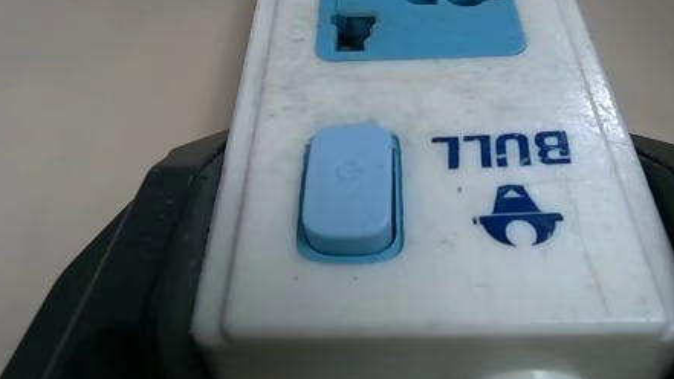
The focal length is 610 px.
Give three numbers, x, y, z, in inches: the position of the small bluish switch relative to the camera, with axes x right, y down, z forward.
(0.0, 0.3, 2.8)
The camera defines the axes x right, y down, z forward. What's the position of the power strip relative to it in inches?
(0.4, 0.6, 2.7)
